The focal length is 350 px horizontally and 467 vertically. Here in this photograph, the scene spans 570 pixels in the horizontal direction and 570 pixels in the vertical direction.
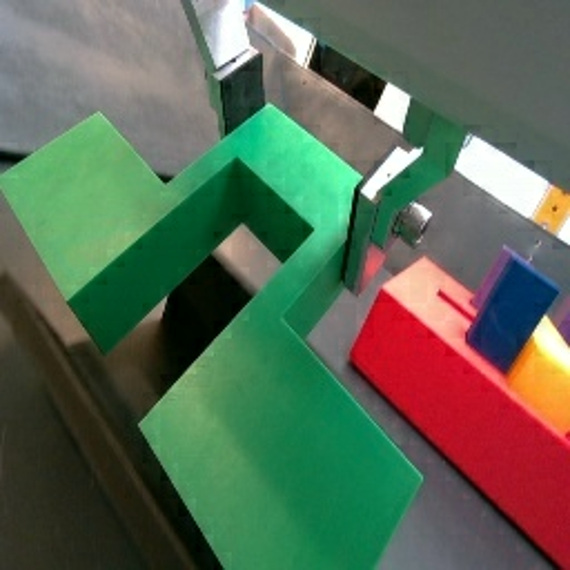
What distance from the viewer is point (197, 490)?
0.09m

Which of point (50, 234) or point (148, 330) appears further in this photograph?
point (148, 330)

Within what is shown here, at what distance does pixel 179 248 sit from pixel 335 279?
0.06 m

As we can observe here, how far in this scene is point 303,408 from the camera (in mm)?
95

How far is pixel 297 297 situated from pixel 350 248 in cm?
2.4

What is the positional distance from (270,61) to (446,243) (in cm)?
35.9

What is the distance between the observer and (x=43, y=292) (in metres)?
0.17

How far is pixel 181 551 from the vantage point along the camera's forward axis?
0.08 m

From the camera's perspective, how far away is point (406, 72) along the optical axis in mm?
71

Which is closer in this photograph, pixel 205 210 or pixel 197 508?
pixel 197 508

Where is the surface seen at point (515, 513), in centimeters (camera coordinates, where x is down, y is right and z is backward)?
(11.0, 15.1, -21.9)

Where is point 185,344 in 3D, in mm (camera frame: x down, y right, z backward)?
(23, -48, -179)

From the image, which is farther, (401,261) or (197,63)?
(401,261)

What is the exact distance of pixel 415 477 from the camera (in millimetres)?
88

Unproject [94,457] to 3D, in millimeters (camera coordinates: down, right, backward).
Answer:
(32, -46, -85)

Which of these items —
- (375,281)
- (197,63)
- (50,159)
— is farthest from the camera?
(375,281)

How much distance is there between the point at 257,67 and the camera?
14.7cm

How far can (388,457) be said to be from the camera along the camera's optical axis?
0.296ft

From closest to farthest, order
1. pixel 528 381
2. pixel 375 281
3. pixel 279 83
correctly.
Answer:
1. pixel 528 381
2. pixel 375 281
3. pixel 279 83

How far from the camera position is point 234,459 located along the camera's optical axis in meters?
0.09

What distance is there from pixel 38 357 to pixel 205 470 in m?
0.05

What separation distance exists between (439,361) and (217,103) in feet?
0.62

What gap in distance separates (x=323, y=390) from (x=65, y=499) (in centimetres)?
8.7
